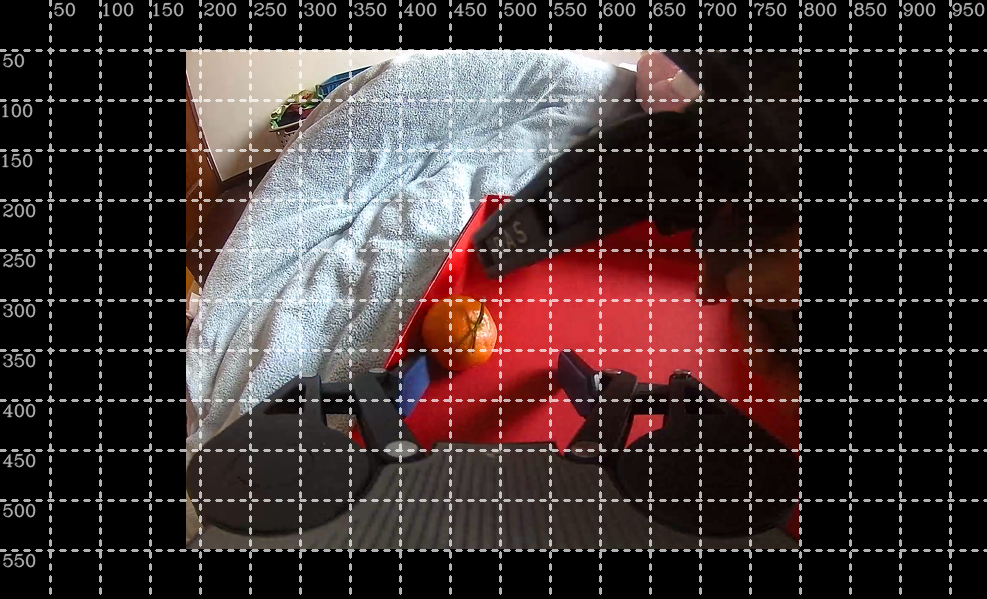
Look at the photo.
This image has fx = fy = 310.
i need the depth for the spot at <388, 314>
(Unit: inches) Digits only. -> 7.4
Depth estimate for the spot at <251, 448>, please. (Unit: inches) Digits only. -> 2.0
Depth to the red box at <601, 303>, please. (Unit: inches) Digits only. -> 7.6
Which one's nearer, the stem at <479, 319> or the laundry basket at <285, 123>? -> stem
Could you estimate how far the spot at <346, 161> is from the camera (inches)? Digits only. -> 11.7
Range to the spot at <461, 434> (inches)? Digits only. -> 5.7
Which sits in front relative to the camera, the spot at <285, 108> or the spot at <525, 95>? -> spot at <525, 95>
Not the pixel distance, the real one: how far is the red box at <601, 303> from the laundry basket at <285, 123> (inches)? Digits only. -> 70.5
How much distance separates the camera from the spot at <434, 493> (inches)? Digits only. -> 2.0
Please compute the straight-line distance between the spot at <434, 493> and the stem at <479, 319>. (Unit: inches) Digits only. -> 3.9
